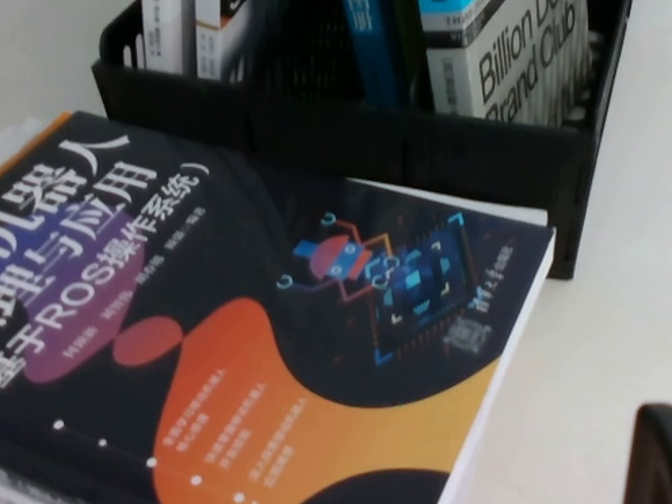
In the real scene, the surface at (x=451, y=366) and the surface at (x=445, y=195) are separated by 13 centimetres, point to point.
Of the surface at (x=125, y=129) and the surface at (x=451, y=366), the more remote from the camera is the surface at (x=125, y=129).
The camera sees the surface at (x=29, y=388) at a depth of 29 centimetres.
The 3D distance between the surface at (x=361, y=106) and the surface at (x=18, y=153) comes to 18 centimetres.
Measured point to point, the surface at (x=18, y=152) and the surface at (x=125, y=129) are 7 centimetres apart.
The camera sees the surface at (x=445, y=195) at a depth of 39 centimetres.
